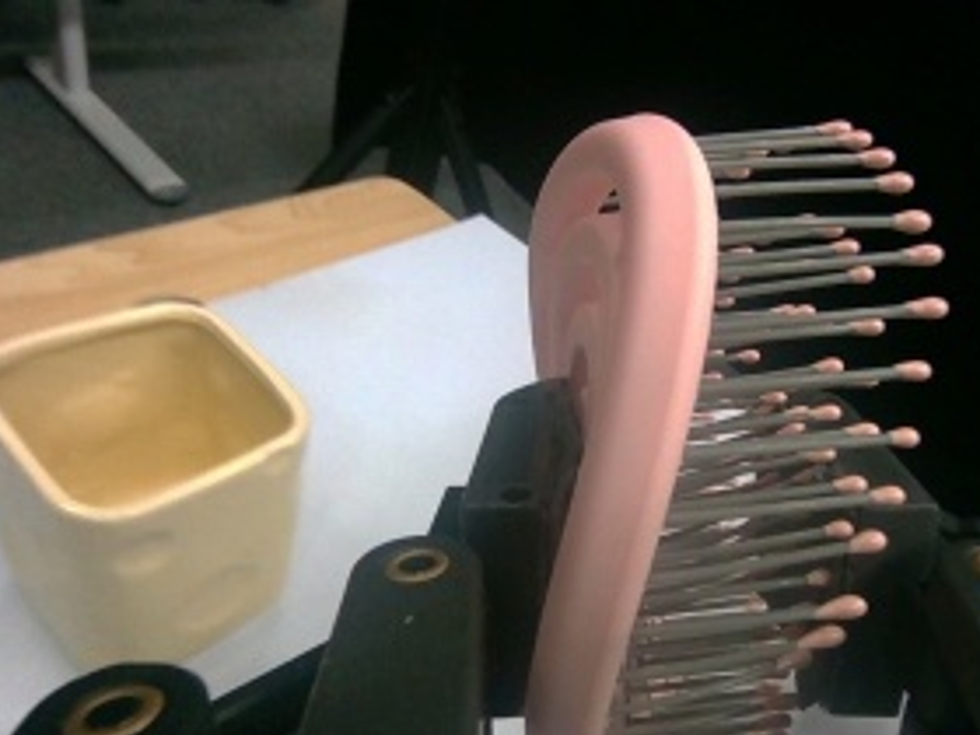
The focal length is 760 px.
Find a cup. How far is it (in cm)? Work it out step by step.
Location: (134, 418)
Opposite edges: (106, 316), (201, 649)
Apparent size = sqrt((201 - 106)^2 + (649 - 316)^2) = 346 px
True size ≈ 12.9 cm
Depth = focal length * true size / apparent size = 760 * 12.9 / 346 = 28.3 cm
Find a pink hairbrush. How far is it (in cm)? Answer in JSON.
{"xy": [694, 603], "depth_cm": 8.0}
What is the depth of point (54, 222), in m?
1.291
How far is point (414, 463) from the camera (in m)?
0.406
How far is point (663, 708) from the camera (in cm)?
8.2
